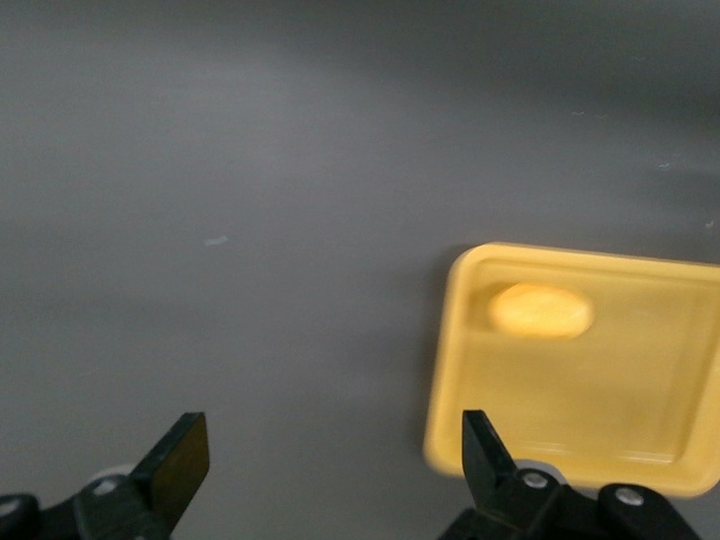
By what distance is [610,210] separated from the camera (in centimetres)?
45.0

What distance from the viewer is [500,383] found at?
48.9cm

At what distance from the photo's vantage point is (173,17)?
0.42 metres

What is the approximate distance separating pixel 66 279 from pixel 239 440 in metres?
0.27

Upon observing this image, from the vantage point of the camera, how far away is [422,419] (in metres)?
0.51

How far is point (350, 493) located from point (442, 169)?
1.308 ft

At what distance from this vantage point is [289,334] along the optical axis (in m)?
0.49

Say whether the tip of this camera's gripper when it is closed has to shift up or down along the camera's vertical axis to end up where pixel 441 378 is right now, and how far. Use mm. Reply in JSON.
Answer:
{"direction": "down", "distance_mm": 50}

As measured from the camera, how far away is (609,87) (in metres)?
0.42

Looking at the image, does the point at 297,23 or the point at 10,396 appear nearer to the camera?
the point at 297,23

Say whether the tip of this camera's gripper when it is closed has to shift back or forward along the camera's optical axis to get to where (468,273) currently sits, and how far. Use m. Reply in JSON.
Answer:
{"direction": "forward", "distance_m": 0.281}

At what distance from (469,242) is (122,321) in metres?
0.40

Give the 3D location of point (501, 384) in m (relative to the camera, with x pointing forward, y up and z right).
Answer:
(0.490, -0.123, 0.155)

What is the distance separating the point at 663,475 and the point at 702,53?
1.479 feet

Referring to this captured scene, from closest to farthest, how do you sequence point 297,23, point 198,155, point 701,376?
point 297,23
point 198,155
point 701,376

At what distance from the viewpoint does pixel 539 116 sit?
1.421ft

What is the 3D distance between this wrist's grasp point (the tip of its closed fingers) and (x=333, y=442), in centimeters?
38.1

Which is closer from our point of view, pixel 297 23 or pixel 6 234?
pixel 297 23

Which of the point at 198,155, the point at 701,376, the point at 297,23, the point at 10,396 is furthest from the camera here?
the point at 10,396

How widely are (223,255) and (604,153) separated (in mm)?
411

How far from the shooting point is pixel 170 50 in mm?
430

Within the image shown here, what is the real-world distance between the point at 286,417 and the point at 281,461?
0.06 m

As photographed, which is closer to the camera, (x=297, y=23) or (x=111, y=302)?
(x=297, y=23)

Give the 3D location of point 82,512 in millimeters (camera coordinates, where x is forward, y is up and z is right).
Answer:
(96, -53, -63)

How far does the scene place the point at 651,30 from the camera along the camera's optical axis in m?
0.41

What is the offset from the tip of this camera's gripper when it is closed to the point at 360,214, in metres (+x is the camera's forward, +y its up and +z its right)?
(0.295, 0.126, 0.007)

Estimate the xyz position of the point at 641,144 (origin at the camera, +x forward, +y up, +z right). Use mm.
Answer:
(435, 131, 280)
